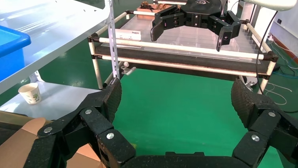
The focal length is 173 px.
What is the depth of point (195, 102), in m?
0.690
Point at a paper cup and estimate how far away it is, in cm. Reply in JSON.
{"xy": [31, 93], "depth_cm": 76.3}
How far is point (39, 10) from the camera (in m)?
0.538
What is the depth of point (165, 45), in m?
0.963
